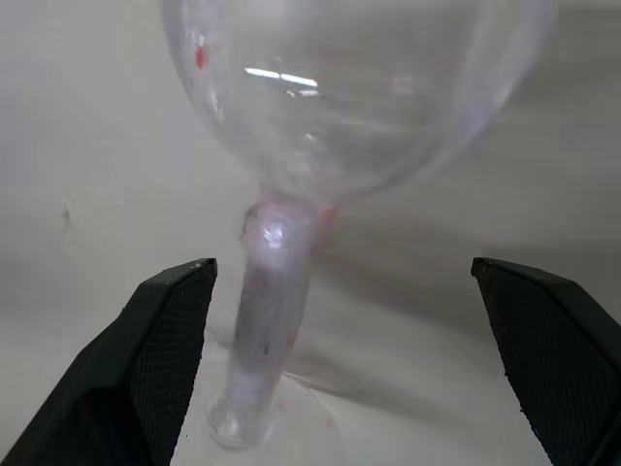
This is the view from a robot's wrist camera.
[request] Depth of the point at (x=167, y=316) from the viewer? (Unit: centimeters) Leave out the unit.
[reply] 7.1
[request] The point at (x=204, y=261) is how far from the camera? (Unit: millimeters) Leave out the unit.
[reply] 98
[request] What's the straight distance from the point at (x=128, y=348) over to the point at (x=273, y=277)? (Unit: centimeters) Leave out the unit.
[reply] 6.3
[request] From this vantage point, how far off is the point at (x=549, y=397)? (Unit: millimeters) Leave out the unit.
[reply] 72
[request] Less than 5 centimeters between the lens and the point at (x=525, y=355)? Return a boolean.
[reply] false
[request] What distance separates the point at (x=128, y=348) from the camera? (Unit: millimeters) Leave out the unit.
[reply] 61
